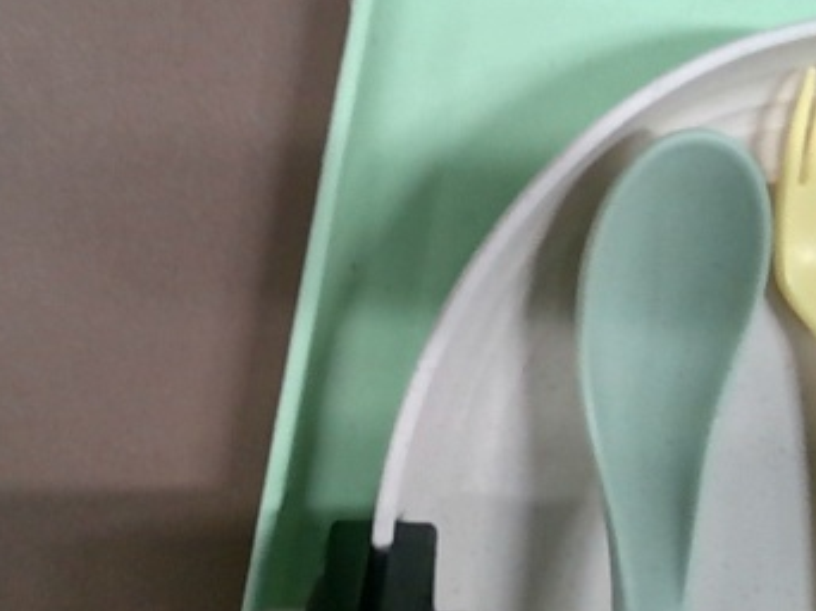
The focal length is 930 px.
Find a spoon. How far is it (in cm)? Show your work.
Pixel: (678, 247)
Opposite edges: (611, 567), (703, 133)
Size in the image = √((703 - 611)² + (567 - 133)²) = 444 px
Real size ≈ 8.1 cm
Depth = focal length × real size / size in the image = 930 × 8.1 / 444 = 17.0 cm
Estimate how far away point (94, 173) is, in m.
0.158
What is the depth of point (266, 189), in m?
0.167
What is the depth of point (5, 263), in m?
0.156
